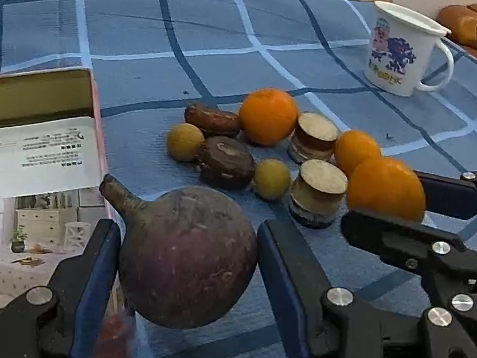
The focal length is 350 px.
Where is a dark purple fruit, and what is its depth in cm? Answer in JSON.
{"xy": [187, 258], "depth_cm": 9.4}
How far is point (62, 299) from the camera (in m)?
0.076
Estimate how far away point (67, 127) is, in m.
0.264
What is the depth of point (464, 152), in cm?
28.2
